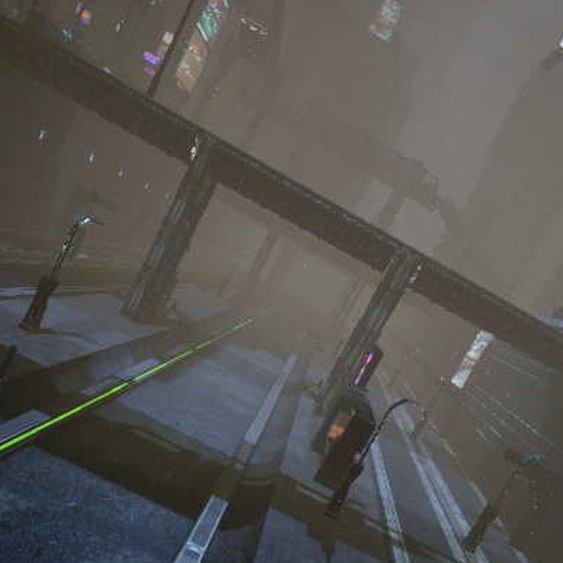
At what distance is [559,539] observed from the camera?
2006 cm

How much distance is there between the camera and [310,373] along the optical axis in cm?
3970

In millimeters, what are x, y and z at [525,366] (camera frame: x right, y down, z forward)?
(19076, 6599, 32838)

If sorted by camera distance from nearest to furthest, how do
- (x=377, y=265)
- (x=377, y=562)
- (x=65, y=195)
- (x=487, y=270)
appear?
(x=377, y=562)
(x=377, y=265)
(x=65, y=195)
(x=487, y=270)

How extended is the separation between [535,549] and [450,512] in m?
4.85

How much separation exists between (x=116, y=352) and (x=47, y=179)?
20.7 m

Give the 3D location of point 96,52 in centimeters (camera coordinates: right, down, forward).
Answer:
(-1920, -2396, 5735)

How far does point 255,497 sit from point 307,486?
8.39 feet

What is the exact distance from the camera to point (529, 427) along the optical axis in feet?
91.0

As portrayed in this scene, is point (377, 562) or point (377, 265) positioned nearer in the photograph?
point (377, 562)

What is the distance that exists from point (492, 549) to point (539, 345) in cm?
1275

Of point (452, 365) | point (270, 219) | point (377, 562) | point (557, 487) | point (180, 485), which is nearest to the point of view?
point (377, 562)

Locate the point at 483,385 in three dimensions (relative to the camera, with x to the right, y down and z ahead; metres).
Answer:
(18.50, 9.43, 38.65)

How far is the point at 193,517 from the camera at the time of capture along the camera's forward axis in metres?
15.2

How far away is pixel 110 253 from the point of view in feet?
158

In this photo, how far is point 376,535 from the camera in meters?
17.0

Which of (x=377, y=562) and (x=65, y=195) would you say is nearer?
(x=377, y=562)

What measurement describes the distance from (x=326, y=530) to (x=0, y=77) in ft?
104

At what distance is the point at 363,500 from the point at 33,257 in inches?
1049

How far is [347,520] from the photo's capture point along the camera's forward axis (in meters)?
17.2

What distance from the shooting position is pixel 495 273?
7235 cm

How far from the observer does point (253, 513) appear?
15998 mm

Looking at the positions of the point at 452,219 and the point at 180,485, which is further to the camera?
the point at 452,219
